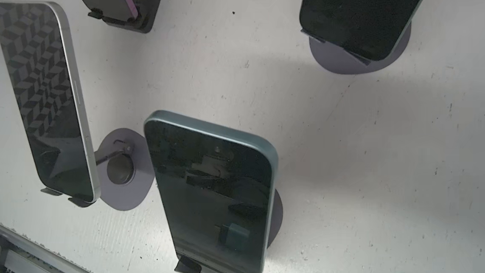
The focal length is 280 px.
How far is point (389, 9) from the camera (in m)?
0.171
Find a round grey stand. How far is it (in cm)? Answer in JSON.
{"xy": [126, 172], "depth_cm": 31.6}
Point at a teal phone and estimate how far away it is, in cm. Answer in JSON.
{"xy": [214, 164], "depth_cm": 14.2}
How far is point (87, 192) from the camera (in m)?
0.237
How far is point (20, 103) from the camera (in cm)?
22.5
